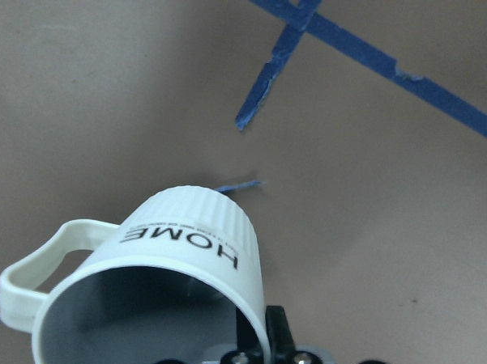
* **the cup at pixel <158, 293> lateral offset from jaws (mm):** 53 to the left
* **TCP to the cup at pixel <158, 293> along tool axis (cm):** 5.2
